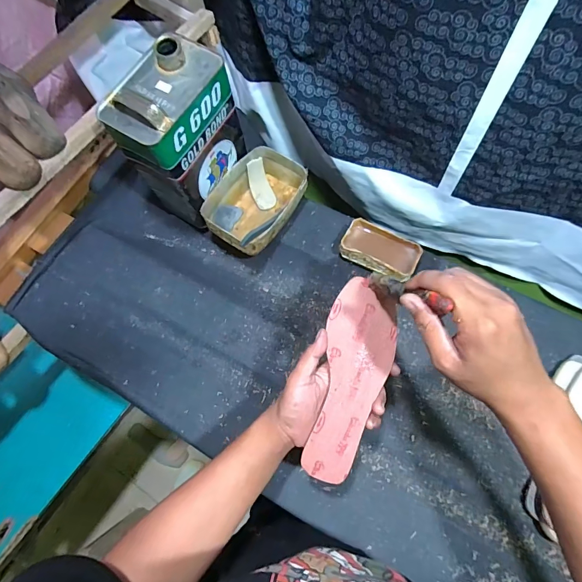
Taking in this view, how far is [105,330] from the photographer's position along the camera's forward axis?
63.6 cm

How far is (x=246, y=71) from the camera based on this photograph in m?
0.747

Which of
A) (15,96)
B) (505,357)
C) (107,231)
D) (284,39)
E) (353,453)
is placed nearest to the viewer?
(505,357)

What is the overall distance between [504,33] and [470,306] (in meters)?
0.400

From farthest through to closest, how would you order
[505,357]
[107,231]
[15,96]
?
[107,231]
[15,96]
[505,357]

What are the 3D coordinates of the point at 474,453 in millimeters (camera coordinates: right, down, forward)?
(264, 234, 539)

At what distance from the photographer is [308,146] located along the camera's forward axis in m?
0.937

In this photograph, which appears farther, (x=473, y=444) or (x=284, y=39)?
(x=284, y=39)

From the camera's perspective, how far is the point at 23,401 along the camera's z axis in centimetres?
86.8

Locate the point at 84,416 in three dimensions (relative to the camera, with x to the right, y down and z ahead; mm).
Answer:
(-450, 274, 815)

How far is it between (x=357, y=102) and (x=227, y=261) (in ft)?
1.219

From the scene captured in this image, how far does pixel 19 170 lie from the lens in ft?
1.619

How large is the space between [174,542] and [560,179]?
0.750m

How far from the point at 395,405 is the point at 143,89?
56.8 centimetres

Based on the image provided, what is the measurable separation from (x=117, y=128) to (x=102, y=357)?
360 millimetres

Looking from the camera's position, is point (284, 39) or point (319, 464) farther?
point (284, 39)

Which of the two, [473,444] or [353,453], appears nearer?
[353,453]

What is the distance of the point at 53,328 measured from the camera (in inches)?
25.24

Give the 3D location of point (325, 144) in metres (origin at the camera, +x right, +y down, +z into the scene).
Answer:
(0.070, -0.294, 0.754)

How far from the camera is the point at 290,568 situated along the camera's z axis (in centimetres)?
34.2

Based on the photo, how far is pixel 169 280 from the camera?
662 mm

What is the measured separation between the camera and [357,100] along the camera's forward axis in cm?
66.9

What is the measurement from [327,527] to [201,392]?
0.864 ft
